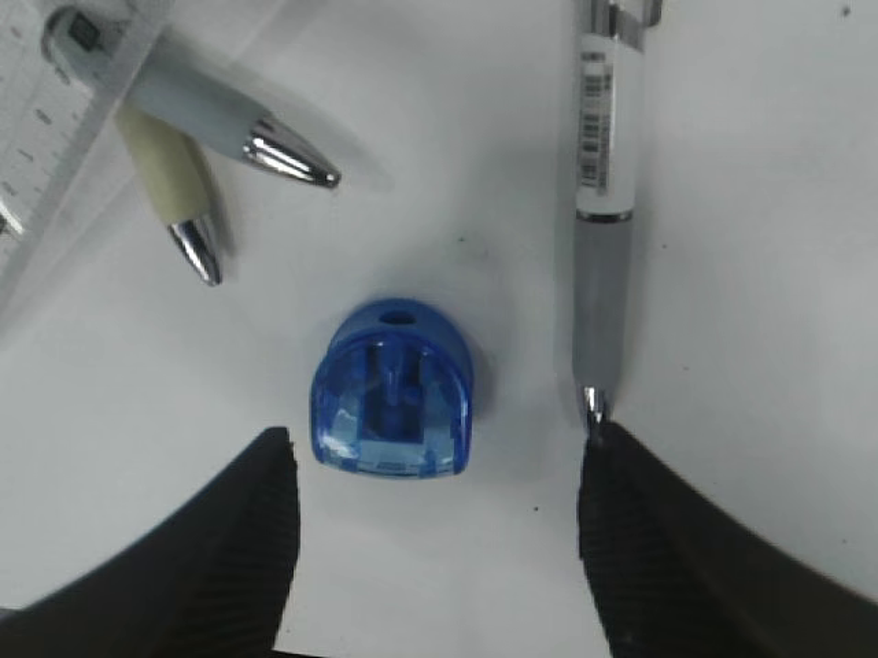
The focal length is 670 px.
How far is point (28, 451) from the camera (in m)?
0.183
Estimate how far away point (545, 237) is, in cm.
14.9
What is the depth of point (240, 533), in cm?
8.8
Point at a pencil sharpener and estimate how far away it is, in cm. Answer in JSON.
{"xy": [391, 391], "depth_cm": 14.7}
